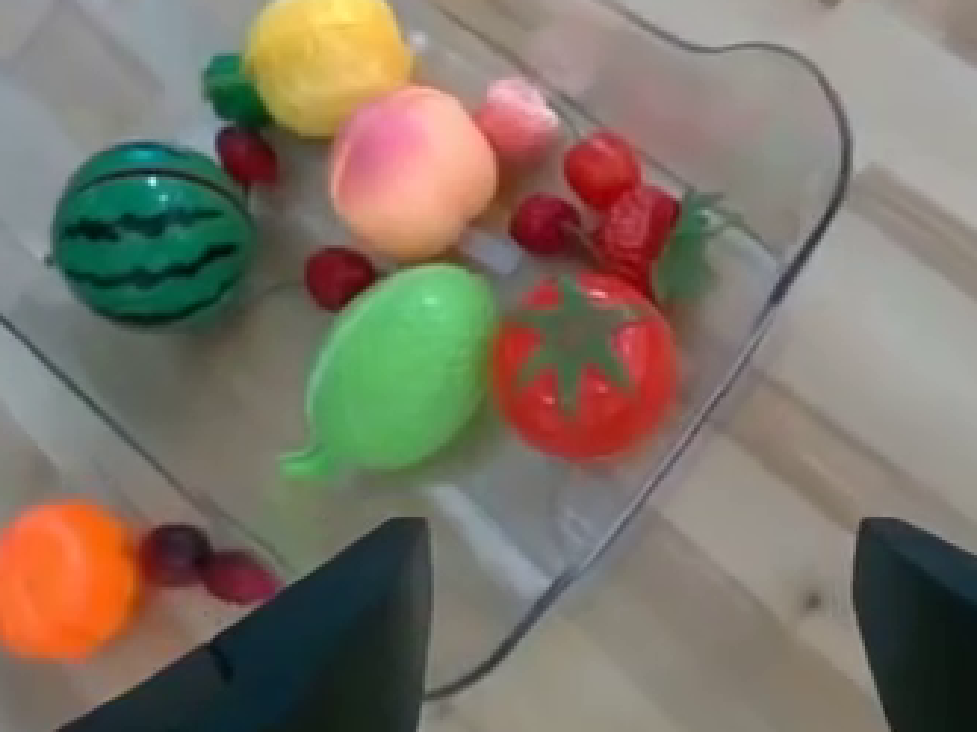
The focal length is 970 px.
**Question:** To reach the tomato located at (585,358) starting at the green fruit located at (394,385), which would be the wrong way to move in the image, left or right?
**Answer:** Left.

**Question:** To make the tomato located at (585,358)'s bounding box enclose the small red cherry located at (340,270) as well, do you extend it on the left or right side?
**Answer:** Left.

